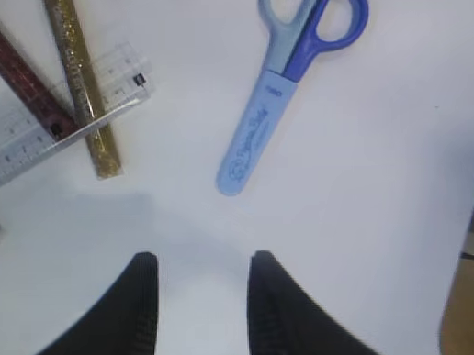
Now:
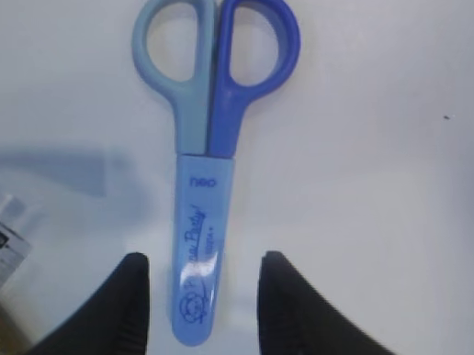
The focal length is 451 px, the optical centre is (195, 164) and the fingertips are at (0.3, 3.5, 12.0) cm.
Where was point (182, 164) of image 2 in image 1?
[265, 75]
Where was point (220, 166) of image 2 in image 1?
[287, 85]
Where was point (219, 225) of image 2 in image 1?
[273, 122]
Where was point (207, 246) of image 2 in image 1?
[261, 133]
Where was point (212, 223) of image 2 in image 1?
[269, 119]
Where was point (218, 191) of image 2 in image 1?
[280, 100]
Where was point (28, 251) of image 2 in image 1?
[153, 94]
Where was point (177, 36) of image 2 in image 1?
out of view
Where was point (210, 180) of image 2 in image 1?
[279, 91]
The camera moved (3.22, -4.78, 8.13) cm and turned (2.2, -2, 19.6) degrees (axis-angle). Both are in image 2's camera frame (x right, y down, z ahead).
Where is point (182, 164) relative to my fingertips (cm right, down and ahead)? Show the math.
Match in image 1: (265, 75)
Lens distortion: small
Without the rotation = (265, 75) rotated by (-2.2, 2, -19.6) degrees = (249, 71)
Shift in y = 71 − 164 = -93 px
Pixels from centre = 71 − 164 = -93 px
Depth = (focal length × move down − pixels from centre × move ahead) ÷ shift = (451 × (-4.78) − (-93) × 8.13) ÷ (-93) = (-2155.78 − (-756.09)) ÷ (-93) = -1399.69 ÷ (-93) = 15.1 cm
Right of the camera = (x − centre x) × depth ÷ focal length = (182 − 195) × 15.1 ÷ 451 = -0.4 cm
Down from the camera = (y − centre y) × depth ÷ focal length = (164 − 164) × 15.1 ÷ 451 = 0.0 cm
Offset = (right, down, depth) − fingertips = (-0.4, 0.0, 15.1) − (0.3, 3.5, 12.0) = (-0.7, -3.5, 3.1) cm
Would the fingertips close on that exact spot? no
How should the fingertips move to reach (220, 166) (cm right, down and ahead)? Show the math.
Match in image 1: (287, 85)
Lens distortion: small
Without the rotation = (287, 85) rotated by (-2.2, 2, -19.6) degrees = (273, 73)
Shift in y = 73 − 166 = -93 px
Pixels from centre = 73 − 164 = -91 px
Depth = (focal length × move down − pixels from centre × move ahead) ÷ shift = (451 × (-4.78) − (-91) × 8.13) ÷ (-93) = (-2155.78 − (-739.83)) ÷ (-93) = -1415.95 ÷ (-93) = 15.2 cm
Right of the camera = (x − centre x) × depth ÷ focal length = (220 − 195) × 15.2 ÷ 451 = 0.8 cm
Down from the camera = (y − centre y) × depth ÷ focal length = (166 − 164) × 15.2 ÷ 451 = 0.1 cm
Offset = (right, down, depth) − fingertips = (0.8, 0.1, 15.2) − (0.3, 3.5, 12.0) = (0.5, -3.4, 3.2) cm
Would the fingertips close on that exact spot? no
